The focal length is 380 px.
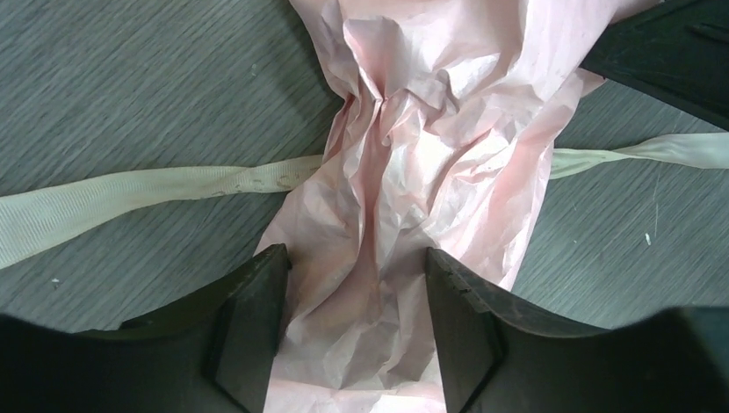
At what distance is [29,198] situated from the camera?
0.458ft

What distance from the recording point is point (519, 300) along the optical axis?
93 millimetres

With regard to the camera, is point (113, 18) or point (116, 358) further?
point (113, 18)

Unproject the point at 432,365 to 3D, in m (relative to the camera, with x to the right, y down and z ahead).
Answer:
(0.025, 0.059, 0.142)

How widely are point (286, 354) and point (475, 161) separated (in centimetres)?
9.4

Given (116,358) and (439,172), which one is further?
(439,172)

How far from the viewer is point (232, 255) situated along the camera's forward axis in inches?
6.57

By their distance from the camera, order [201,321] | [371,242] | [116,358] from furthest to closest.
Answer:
[371,242]
[201,321]
[116,358]

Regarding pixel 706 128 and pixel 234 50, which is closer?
pixel 234 50

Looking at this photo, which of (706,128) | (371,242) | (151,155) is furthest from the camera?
(706,128)

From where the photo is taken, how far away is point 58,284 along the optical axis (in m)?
0.151

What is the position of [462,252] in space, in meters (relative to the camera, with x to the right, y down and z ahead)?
(0.038, 0.018, 0.150)

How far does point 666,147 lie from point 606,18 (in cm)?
12.0

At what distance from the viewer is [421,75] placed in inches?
4.73

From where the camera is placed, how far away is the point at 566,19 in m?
0.125

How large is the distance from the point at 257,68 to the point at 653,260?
0.829 ft

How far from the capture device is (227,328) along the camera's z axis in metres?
0.081

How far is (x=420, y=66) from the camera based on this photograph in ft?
0.390

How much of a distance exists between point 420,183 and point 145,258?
0.119 metres

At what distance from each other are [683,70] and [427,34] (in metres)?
0.095

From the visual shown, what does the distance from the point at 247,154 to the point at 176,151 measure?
28 millimetres

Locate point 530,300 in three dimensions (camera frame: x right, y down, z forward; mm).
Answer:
(94, 53, 214)

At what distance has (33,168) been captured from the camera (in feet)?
0.465
